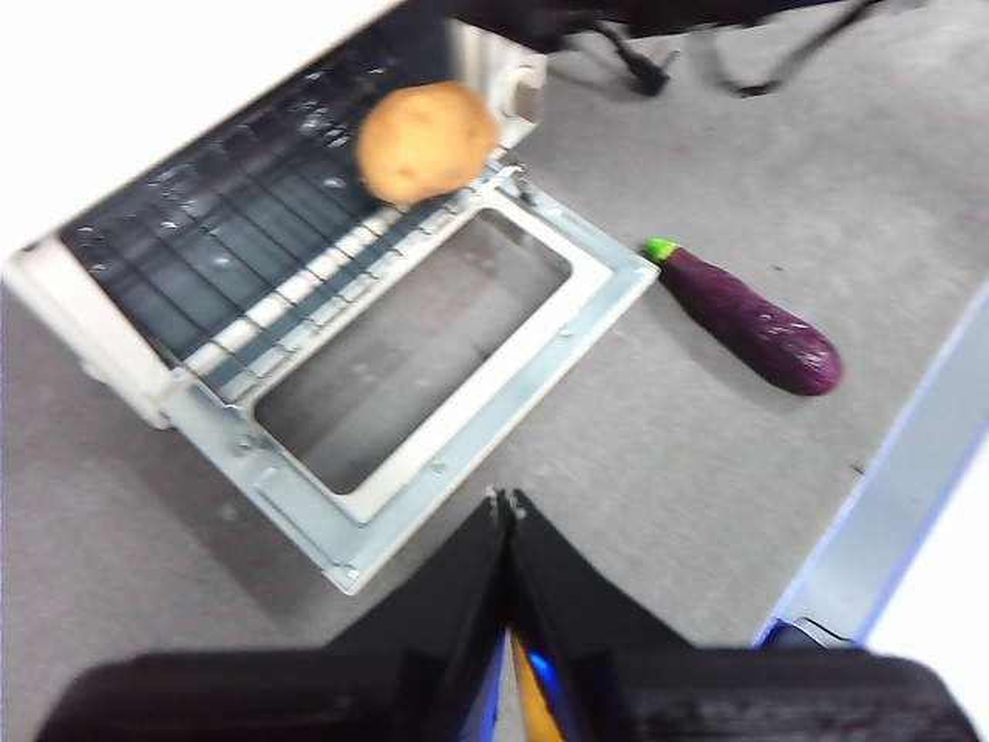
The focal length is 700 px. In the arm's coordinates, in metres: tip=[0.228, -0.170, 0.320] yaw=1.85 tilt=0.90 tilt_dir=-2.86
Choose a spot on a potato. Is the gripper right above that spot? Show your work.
Potato: pixel (427, 141)
Going straight down, the gripper lands at: (510, 713)
Error right in the picture: about -0.046 m
Error up in the picture: about 0.284 m
Picture right, in the arm's axes = (cos(yaw), sin(yaw)) = (cos(1.85), sin(1.85)) = (-0.276, 0.961)
Picture up, in the arm's axes = (-sin(yaw), cos(yaw)) = (-0.961, -0.276)
Move = error right * picture right + error up * picture up = -0.046 * (-0.276, 0.961) + 0.284 * (-0.961, -0.276) = (-0.260, -0.123) m
New position = tip + move = (0.228, -0.170) + (-0.260, -0.123) = (-0.032, -0.293) m
Distance to move = sqrt((-0.260)^2 + (-0.123)^2) = 0.288 m
Lined up (within 0.02 m)? 0.288 >= 0.02, so no
